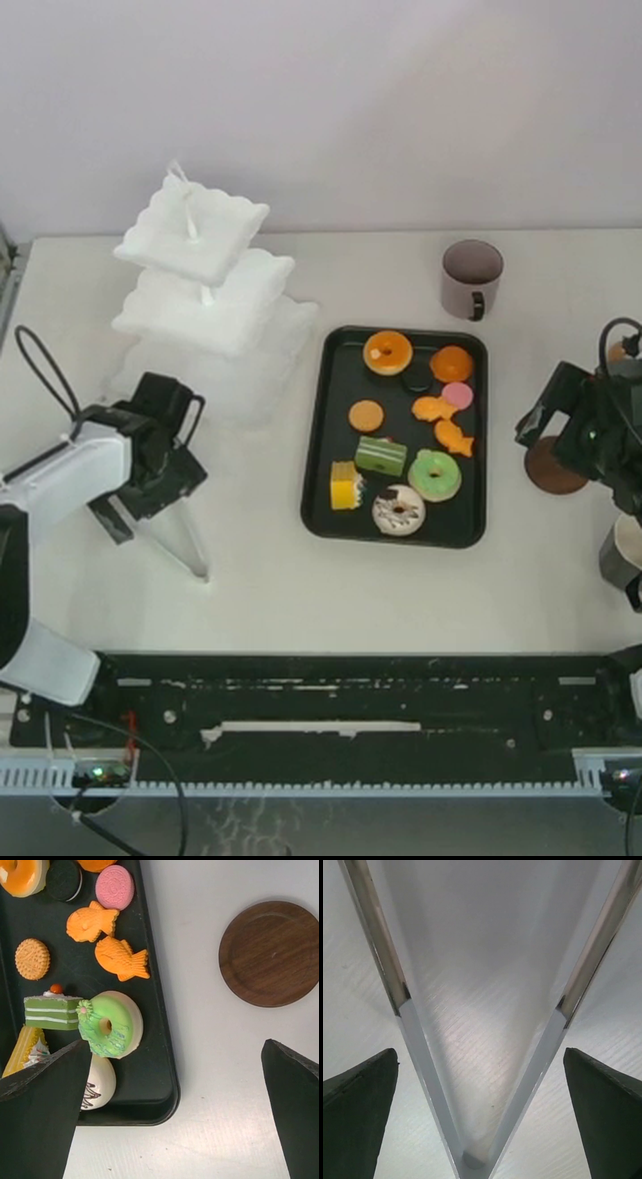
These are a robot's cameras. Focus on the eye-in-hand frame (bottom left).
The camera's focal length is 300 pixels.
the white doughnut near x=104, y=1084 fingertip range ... 19.1 cm
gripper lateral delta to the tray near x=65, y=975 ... 13.0 cm to the left
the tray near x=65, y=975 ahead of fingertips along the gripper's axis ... 17.1 cm
